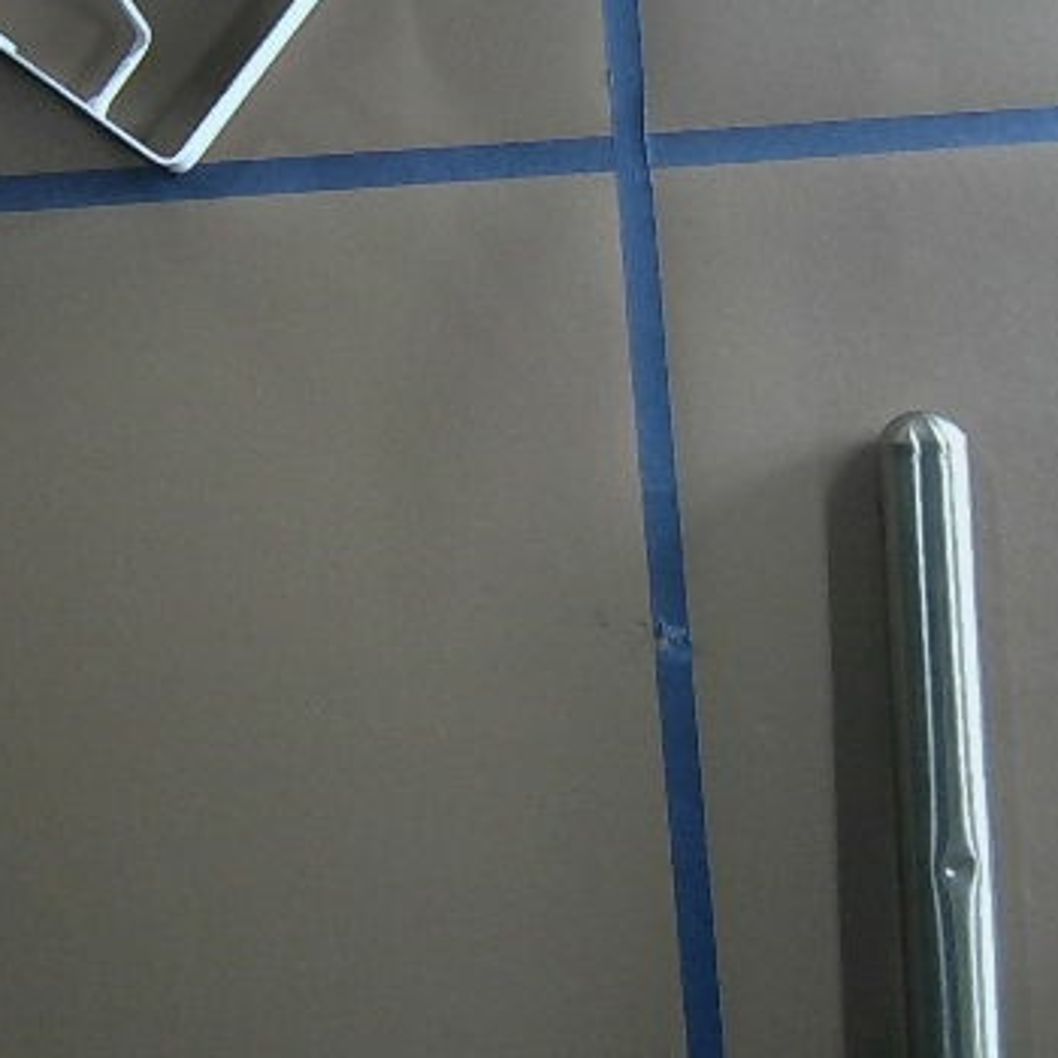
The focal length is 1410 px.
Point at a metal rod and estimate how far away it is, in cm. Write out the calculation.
Location: (926, 448)
Endpoints: (897, 750), (982, 746)
Span in pixels = √((982 - 897)² + (750 - 746)²) = 85 px
Physical span ≈ 2.2 cm
Distance from the camera = focal length × physical span / span in pixels = 1410 × 2.2 / 85 = 36.5 cm
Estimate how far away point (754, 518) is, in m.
0.38
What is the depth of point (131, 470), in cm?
37.3
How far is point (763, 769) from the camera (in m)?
0.38
